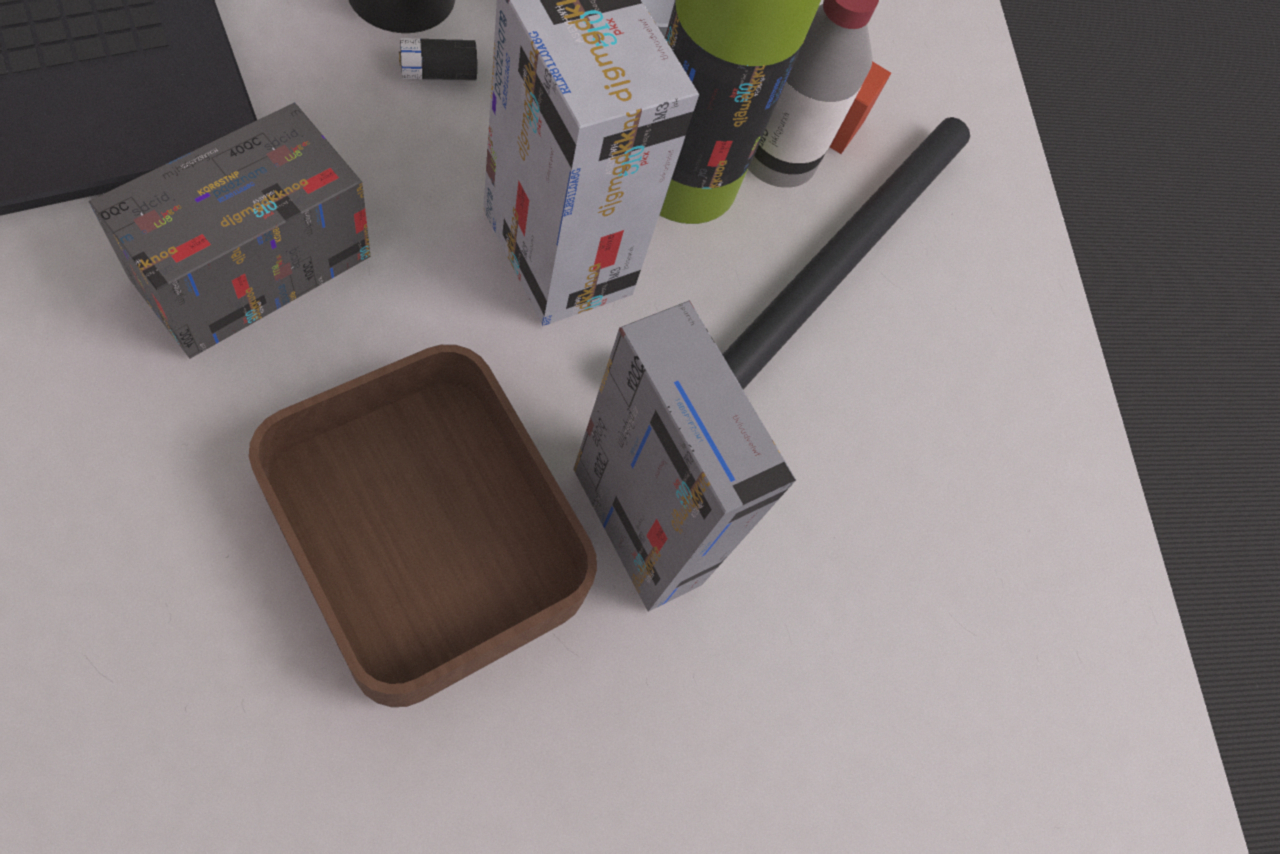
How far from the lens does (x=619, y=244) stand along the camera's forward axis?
1.941 ft

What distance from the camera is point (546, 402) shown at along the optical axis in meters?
0.622

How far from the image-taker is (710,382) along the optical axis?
1.464ft

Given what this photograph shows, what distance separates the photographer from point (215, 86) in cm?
65.6

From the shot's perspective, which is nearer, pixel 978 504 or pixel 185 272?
pixel 185 272

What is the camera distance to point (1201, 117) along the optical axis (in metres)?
2.076

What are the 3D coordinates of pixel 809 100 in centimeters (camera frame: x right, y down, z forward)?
(10.6, -20.4, 64.1)

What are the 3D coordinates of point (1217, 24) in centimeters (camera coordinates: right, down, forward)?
(124.0, -86.4, 220.0)

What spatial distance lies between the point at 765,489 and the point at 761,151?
344 mm

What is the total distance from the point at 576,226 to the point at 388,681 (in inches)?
10.27

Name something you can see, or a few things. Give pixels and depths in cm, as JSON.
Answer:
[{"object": "box", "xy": [237, 227], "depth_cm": 54.5}]

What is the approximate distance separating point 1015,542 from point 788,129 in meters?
0.301

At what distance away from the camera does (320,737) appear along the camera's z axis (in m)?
0.525

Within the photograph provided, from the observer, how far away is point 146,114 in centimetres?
63.9

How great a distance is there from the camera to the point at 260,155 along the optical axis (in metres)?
0.565

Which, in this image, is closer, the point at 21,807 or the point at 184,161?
the point at 21,807

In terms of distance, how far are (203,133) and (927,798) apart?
586mm
